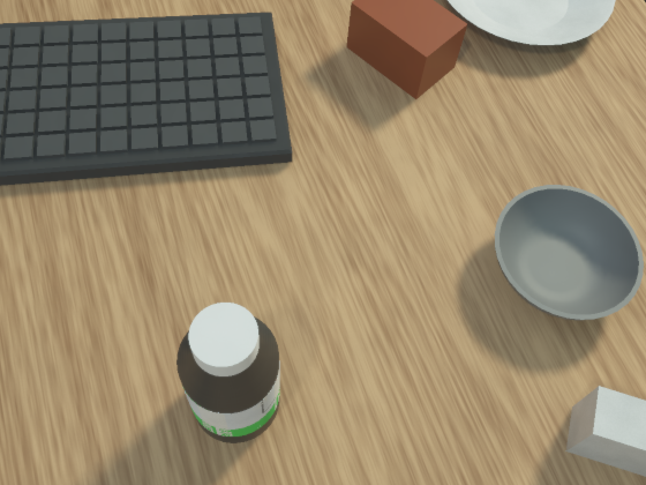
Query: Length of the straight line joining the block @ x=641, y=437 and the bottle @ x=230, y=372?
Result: approximately 0.217 m
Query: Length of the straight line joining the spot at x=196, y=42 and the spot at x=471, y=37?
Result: approximately 0.210 m
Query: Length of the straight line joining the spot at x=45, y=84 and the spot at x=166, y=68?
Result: approximately 0.079 m
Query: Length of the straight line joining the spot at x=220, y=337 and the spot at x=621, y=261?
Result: approximately 0.267 m
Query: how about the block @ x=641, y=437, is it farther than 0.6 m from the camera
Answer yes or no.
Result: no
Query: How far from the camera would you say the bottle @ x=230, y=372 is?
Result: approximately 0.314 m
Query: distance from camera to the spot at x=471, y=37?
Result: approximately 0.547 m
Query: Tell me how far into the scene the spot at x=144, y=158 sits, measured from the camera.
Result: approximately 0.459 m
